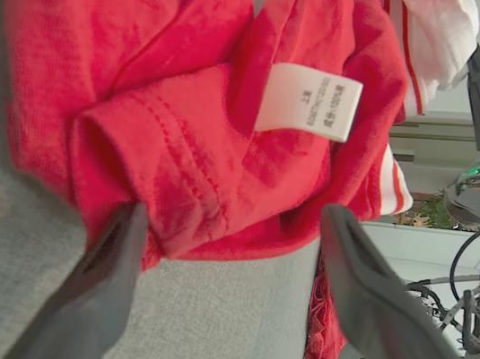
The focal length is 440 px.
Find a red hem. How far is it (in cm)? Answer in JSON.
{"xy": [181, 182], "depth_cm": 10.3}
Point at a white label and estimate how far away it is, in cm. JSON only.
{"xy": [308, 101], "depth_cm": 12.8}
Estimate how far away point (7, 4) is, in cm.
7.5
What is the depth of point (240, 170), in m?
0.121
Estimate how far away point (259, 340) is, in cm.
32.3
